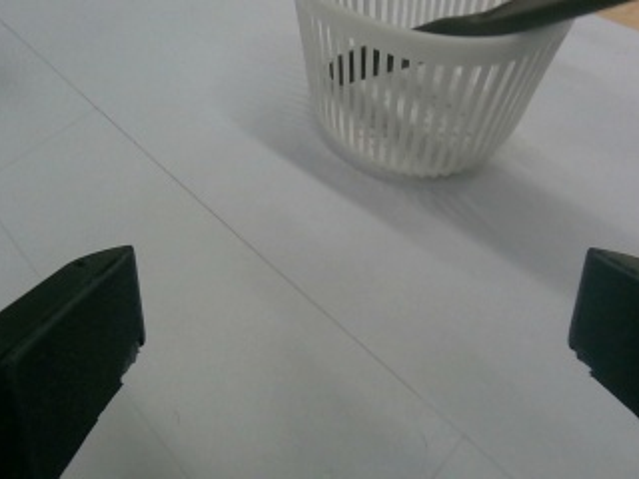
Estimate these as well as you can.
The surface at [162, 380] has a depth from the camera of 0.202 m.
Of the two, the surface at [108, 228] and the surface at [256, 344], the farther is the surface at [108, 228].
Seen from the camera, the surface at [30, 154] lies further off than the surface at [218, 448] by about 0.098 m.
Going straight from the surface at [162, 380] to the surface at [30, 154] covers 0.189 m.
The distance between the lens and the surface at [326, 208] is 0.245 m.
